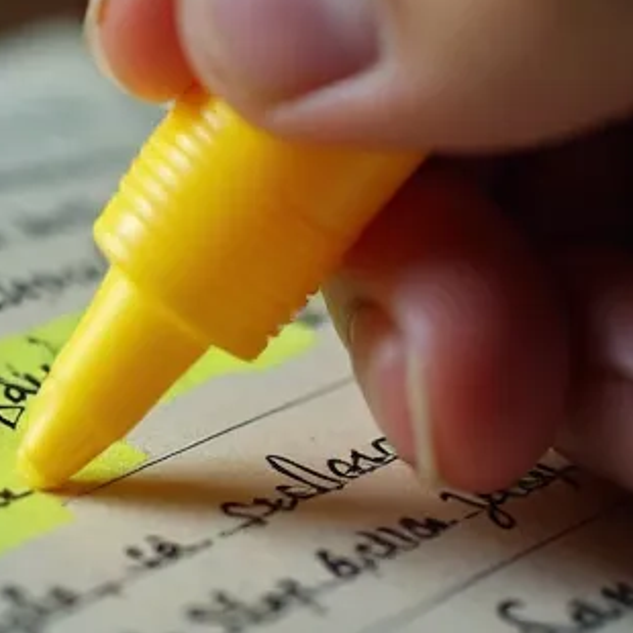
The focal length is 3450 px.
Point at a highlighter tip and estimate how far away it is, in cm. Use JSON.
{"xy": [103, 384], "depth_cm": 20.8}
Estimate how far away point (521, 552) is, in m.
0.207
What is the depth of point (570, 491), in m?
0.217
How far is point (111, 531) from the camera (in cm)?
20.3
